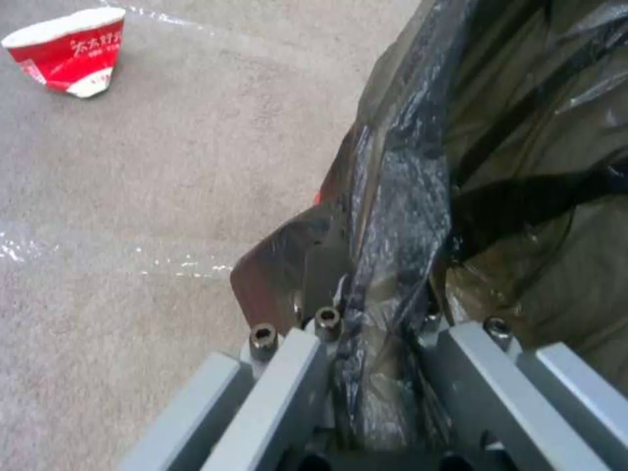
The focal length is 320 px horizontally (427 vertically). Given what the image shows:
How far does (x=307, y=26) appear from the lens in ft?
2.366

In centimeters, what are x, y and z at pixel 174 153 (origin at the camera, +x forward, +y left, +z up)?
(49.6, 21.2, 10.1)

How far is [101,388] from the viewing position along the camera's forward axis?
34.8 centimetres

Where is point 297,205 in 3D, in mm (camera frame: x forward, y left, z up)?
(518, 22, 42)

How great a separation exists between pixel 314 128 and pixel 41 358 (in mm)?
467

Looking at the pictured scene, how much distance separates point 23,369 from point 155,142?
0.900ft

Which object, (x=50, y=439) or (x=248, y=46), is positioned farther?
(x=248, y=46)

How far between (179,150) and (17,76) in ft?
0.815

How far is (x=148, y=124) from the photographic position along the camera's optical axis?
50.5cm

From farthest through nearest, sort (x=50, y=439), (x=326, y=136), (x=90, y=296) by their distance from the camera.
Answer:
(x=326, y=136) > (x=90, y=296) > (x=50, y=439)

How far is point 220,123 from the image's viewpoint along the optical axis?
543 mm

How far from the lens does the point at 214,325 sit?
0.406 meters

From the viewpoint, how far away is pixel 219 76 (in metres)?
0.589

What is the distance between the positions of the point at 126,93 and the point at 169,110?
0.069m

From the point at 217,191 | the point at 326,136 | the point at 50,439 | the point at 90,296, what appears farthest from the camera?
the point at 326,136

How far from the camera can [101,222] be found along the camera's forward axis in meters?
0.422

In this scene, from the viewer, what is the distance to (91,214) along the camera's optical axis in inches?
16.60

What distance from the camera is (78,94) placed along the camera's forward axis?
479 mm

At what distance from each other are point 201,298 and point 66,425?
0.541 ft

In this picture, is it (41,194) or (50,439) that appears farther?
(41,194)

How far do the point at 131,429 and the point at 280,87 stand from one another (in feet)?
1.584

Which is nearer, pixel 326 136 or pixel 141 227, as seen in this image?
pixel 141 227

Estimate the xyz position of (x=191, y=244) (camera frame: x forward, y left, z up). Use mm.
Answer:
(443, 166, -5)
